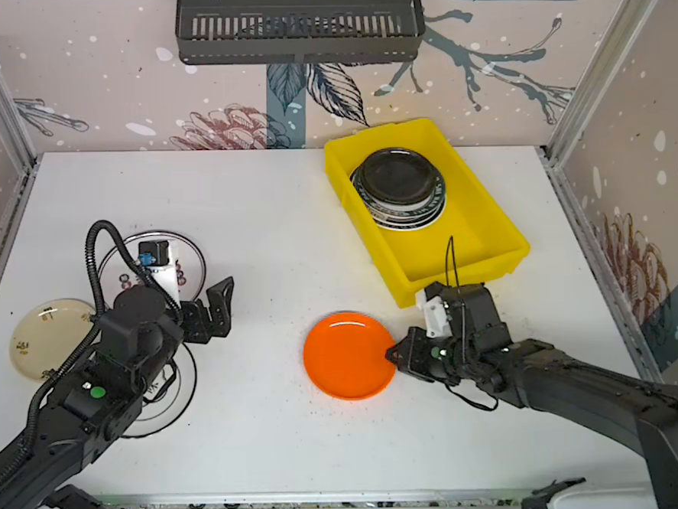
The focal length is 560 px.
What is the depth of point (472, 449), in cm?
83.9
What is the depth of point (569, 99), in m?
1.20
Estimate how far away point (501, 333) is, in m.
0.73
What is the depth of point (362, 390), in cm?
87.5
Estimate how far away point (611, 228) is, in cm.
109.2
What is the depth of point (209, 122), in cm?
124.2
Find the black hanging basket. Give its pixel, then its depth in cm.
(222, 21), 97.2 cm
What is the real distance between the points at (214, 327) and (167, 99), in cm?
61.4
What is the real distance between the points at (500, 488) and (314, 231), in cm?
52.6
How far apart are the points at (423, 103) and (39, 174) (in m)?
0.86
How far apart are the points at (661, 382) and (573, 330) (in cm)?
16.0
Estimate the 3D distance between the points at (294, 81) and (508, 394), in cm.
73.8
